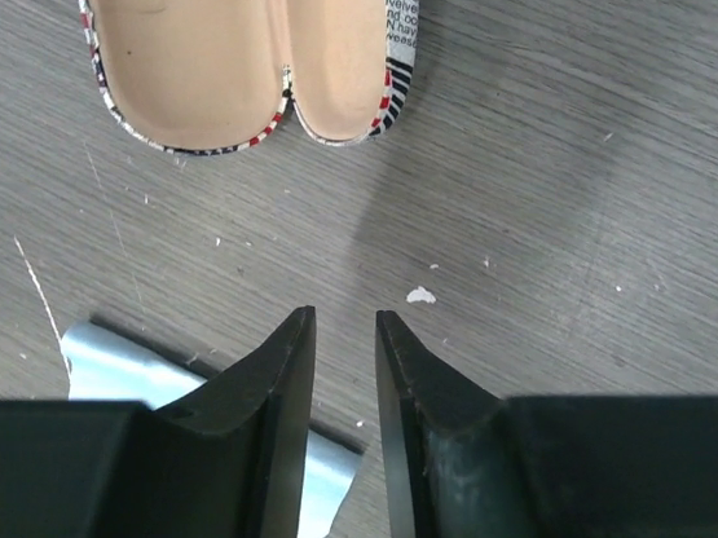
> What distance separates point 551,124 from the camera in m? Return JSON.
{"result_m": 0.163}
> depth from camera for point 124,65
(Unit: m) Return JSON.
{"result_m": 0.146}
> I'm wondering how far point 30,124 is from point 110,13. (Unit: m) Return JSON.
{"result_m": 0.093}
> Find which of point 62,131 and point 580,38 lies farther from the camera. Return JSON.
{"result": "point 62,131"}
